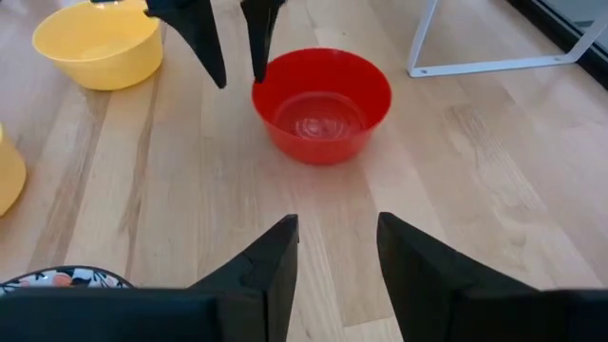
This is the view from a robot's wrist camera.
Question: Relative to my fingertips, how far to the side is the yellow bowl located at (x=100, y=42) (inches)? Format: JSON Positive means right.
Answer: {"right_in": -10.0}

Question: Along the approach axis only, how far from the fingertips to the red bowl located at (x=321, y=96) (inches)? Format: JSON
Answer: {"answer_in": 8.9}

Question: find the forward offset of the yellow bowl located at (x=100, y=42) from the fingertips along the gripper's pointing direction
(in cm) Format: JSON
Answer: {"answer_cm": 29.6}

